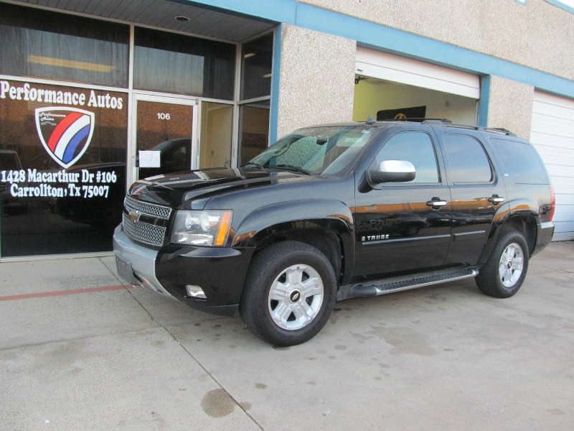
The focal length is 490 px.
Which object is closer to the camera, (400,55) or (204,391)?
(204,391)

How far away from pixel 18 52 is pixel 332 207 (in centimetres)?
514

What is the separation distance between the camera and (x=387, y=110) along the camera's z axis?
12914 mm

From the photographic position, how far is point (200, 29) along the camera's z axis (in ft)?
24.8

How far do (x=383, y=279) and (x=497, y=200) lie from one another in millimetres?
1776

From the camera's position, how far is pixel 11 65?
6.50 meters

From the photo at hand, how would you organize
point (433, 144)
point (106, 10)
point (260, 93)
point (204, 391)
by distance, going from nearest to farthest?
point (204, 391), point (433, 144), point (106, 10), point (260, 93)

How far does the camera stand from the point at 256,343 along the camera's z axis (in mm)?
4168

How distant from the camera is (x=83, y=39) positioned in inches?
274

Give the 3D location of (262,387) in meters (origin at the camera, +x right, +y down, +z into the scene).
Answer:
(-0.17, 1.20, 3.39)

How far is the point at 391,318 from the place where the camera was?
16.3ft

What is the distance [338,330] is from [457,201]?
6.02 ft

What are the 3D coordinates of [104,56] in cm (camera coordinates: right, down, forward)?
(-267, -233, 711)

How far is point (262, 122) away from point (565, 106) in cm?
856

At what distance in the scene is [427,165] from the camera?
4.93 metres

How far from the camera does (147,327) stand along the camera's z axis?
4391 mm

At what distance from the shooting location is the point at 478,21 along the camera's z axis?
9.77 metres

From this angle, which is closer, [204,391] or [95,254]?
[204,391]

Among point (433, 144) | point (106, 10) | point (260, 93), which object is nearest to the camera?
point (433, 144)

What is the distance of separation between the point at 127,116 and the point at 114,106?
0.22 m

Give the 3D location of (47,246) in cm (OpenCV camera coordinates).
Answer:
(-337, 43, 684)

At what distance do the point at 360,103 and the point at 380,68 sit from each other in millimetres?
5005
